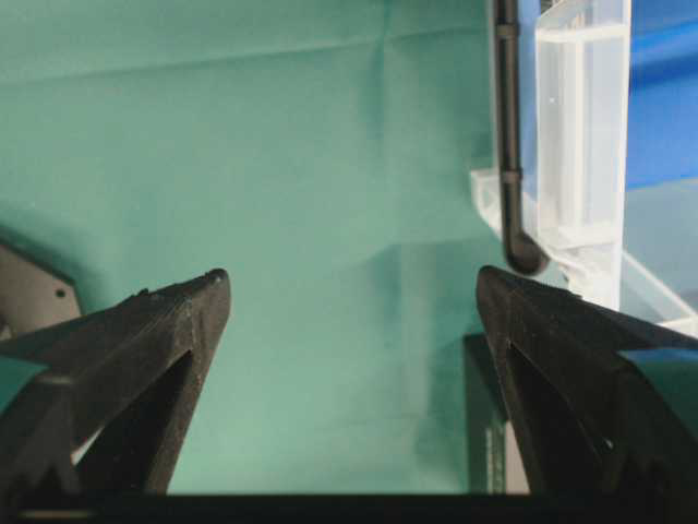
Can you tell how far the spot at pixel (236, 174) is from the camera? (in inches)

14.9 inches.

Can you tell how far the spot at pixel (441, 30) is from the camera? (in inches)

14.3 inches.

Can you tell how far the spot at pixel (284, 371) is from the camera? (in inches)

16.9 inches.

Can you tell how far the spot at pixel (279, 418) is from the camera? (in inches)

17.5 inches.

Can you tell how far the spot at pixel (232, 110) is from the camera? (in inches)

14.4 inches.

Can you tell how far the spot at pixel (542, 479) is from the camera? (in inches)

4.8 inches.

